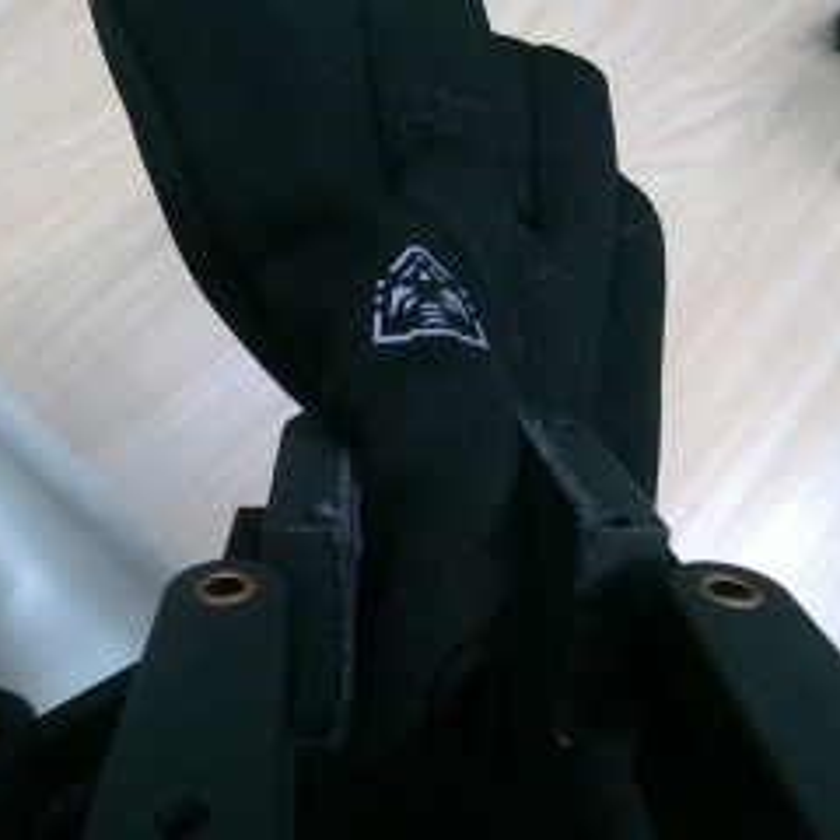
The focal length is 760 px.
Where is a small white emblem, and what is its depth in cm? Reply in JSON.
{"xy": [428, 302], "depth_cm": 9.7}
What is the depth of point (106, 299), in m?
0.286
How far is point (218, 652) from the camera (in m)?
0.062
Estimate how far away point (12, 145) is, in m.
0.307
